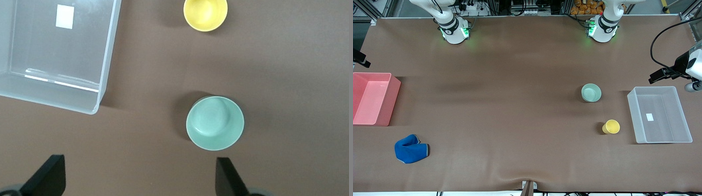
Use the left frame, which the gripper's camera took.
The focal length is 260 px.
- true width of the mint-green bowl located at 215,123: 12.3 cm.
- distance between the mint-green bowl located at 215,123 and the yellow cup located at 206,9: 25.0 cm.
